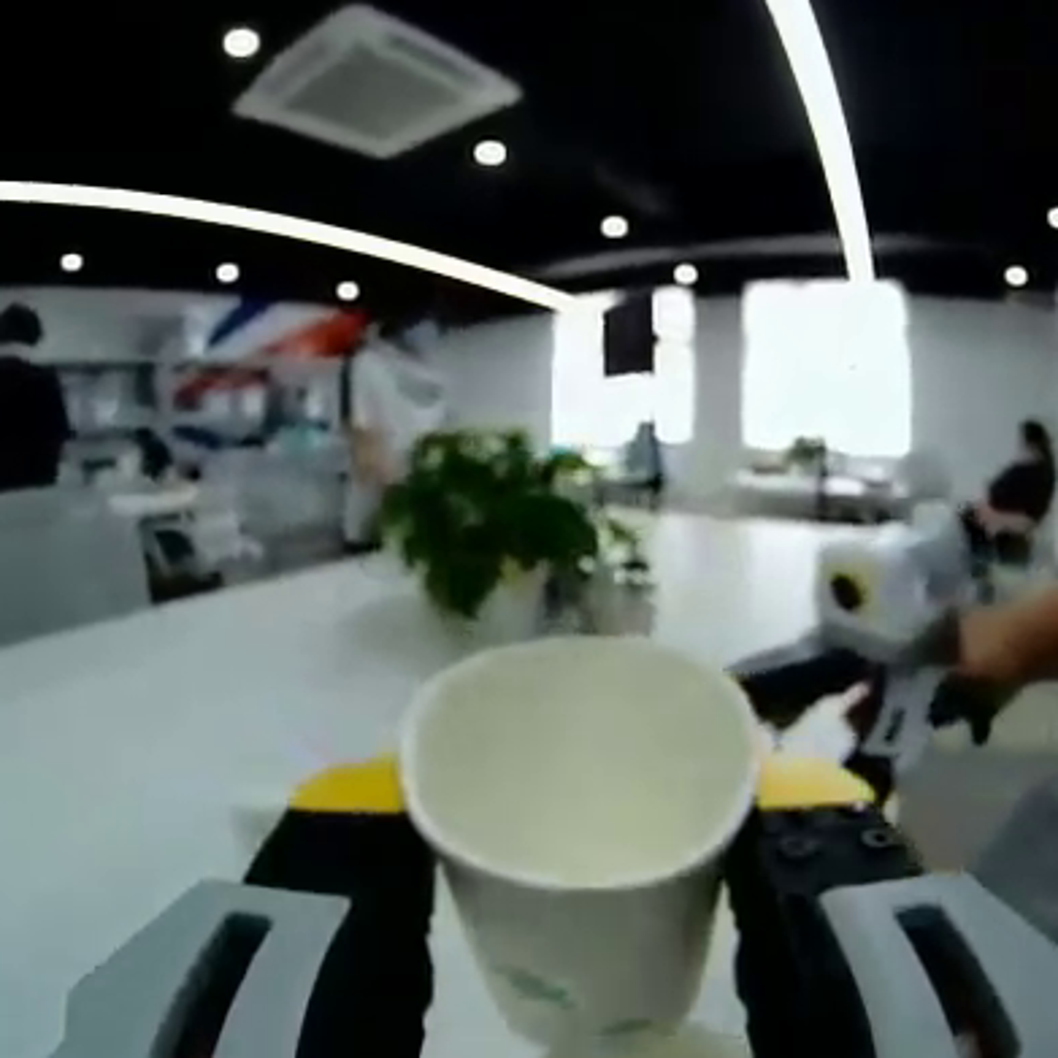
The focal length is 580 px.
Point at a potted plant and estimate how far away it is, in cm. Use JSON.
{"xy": [491, 523], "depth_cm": 74.5}
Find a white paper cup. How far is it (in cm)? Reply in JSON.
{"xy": [580, 769], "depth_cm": 10.2}
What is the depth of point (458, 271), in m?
4.849
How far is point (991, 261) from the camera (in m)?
3.525
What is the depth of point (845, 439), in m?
4.858
